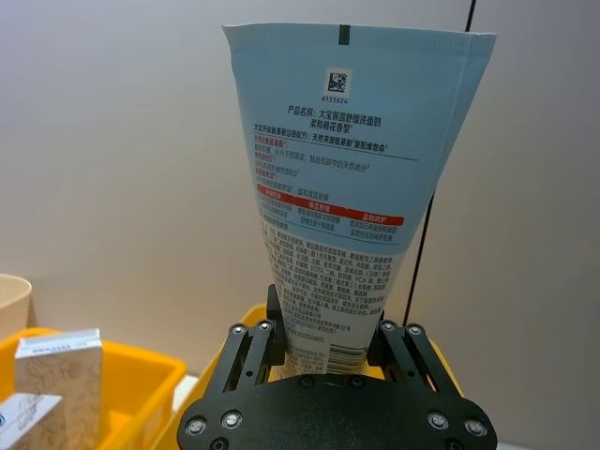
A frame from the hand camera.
Input: What's the depth to the surface at (225, 260) in centimetres?
Output: 43.2 cm
Input: I'd like to know which is nearer the camera: the surface at (112, 145) or the surface at (583, 139).
Output: The surface at (583, 139)
Input: Depth to the surface at (64, 190), please. (Unit: centimetres)
Output: 44.4 cm
Input: Which one is more distant from the lens: the surface at (328, 66) or the surface at (545, 60)?
Output: The surface at (545, 60)
Input: Does the surface at (145, 35) lie beyond 20 cm of the camera?
Output: Yep
